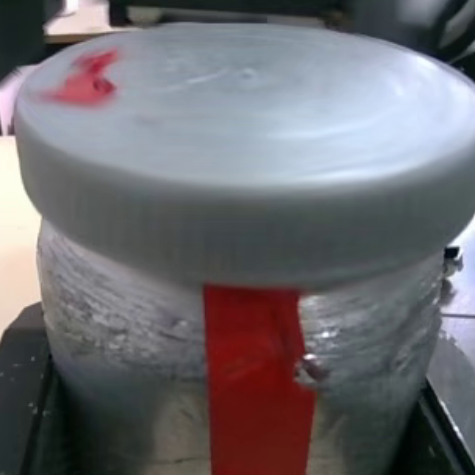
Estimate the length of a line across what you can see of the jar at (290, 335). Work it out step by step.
Actual size ≈ 4.1 cm
Edges: (49, 335), (435, 335)
Apparent size = 435 - 49 = 386 px
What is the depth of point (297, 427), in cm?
6.0
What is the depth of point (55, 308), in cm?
6.7
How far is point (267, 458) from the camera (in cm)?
6.2
